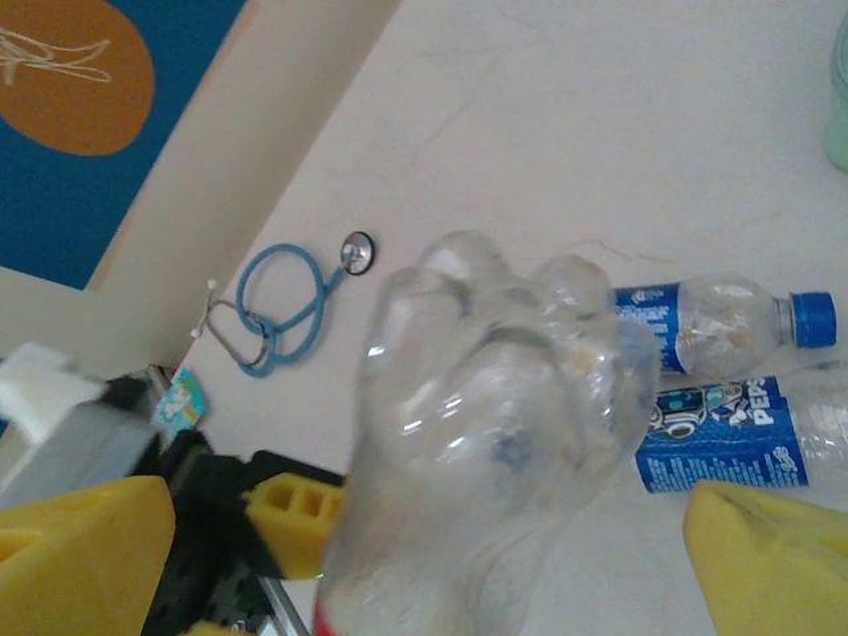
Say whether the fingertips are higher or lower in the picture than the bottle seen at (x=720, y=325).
lower

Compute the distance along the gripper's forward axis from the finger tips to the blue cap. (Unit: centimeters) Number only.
17.7

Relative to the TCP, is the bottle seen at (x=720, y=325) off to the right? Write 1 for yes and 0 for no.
1

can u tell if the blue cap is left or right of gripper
right

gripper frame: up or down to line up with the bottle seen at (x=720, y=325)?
down

